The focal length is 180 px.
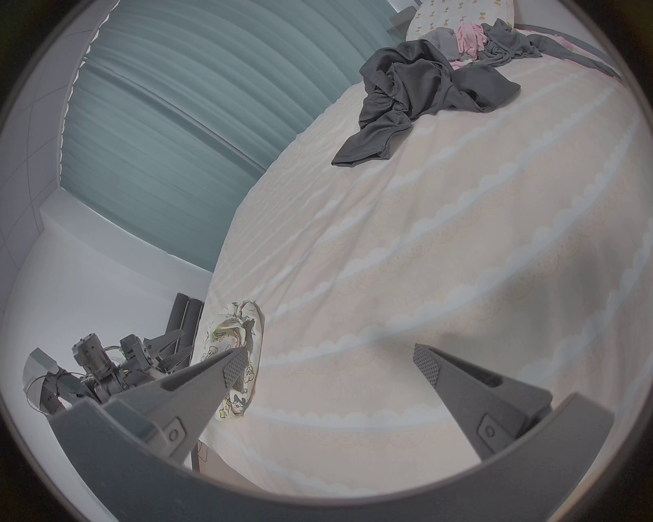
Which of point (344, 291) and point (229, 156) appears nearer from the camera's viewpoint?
point (344, 291)

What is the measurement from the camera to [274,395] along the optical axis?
201 mm

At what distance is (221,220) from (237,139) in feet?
2.86

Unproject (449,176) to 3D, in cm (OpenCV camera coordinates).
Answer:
(13.8, -9.5, 16.0)

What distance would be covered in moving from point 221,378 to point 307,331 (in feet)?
0.51

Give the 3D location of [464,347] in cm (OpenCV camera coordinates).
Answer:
(10.0, 6.2, 9.9)

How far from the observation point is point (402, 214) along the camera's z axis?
186 mm

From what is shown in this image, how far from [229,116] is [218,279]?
47.81 inches

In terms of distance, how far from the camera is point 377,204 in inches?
8.55

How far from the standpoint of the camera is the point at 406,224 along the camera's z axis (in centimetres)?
17.8

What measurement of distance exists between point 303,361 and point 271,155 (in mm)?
1533

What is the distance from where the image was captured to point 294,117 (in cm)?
108.2

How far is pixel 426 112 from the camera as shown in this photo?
21.9 cm

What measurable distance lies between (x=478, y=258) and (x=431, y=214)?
6.6 centimetres

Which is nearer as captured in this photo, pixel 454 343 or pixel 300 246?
pixel 454 343

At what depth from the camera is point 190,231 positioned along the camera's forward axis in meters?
1.68

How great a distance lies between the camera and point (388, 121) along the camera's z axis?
251mm

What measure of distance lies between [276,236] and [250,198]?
80.3cm

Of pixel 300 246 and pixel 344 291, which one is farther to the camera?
pixel 300 246

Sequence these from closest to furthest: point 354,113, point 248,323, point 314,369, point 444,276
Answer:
1. point 444,276
2. point 314,369
3. point 248,323
4. point 354,113

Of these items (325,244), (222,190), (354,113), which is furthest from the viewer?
(222,190)

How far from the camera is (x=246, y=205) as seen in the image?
1.04 metres

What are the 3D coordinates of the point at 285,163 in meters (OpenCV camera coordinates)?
(-0.195, -0.475, 0.776)
